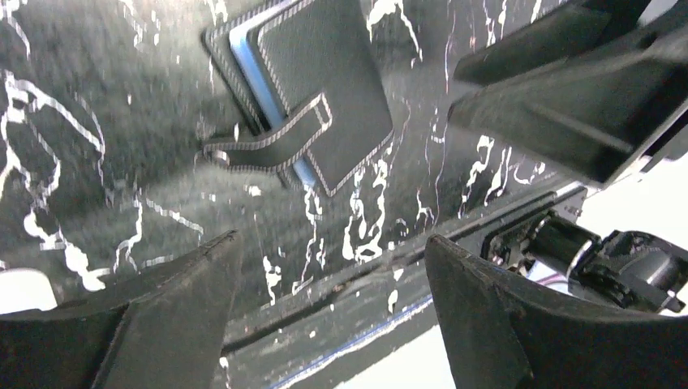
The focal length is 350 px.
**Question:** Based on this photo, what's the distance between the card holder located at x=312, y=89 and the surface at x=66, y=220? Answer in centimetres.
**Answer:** 13.6 centimetres

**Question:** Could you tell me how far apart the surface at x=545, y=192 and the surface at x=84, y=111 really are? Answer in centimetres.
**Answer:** 45.5 centimetres

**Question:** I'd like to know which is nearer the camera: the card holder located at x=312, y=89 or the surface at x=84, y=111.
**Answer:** the surface at x=84, y=111

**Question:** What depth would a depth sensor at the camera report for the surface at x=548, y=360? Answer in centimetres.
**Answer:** 6.3 centimetres

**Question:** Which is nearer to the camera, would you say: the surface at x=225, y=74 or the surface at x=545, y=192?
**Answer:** the surface at x=225, y=74

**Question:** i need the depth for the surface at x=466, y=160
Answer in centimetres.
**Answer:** 31.1 centimetres

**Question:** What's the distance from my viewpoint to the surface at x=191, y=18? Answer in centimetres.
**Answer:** 15.7 centimetres

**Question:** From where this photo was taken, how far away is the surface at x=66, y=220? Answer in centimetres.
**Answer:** 16.6 centimetres

